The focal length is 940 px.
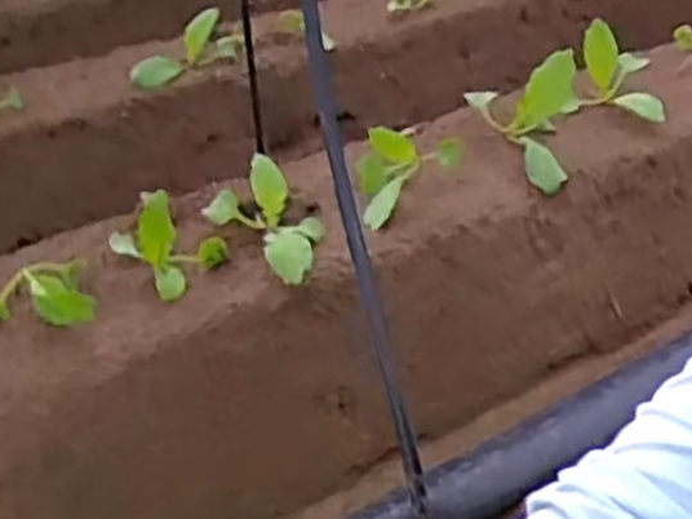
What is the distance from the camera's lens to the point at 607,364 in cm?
81.8

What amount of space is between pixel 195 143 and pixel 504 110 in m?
0.370

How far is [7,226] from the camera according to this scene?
39.39 inches

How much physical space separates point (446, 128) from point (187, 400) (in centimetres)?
43.6

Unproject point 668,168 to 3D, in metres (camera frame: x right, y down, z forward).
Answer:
(0.301, -0.085, 0.886)

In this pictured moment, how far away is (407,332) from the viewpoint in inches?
28.84

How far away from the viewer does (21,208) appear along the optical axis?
1005 mm

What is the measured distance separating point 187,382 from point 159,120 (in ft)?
1.664

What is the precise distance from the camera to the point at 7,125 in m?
1.006

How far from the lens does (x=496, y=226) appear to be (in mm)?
781

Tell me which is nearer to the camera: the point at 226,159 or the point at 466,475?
the point at 466,475

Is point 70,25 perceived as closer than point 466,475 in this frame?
No

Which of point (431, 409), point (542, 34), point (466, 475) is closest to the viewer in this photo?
point (466, 475)

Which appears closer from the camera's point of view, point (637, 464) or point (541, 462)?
point (637, 464)

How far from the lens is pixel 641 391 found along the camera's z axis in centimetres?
74.8

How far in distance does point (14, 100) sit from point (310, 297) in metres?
0.539

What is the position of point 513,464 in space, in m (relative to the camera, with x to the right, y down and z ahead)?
(0.122, 0.149, 0.687)

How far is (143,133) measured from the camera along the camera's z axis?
106.2cm

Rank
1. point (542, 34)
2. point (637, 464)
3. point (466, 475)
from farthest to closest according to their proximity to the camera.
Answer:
1. point (542, 34)
2. point (466, 475)
3. point (637, 464)

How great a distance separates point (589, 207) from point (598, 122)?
13.7 cm

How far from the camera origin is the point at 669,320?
0.864 m

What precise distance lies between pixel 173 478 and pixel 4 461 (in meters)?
0.112

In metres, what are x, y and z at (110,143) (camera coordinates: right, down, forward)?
(-0.264, -0.129, 1.047)
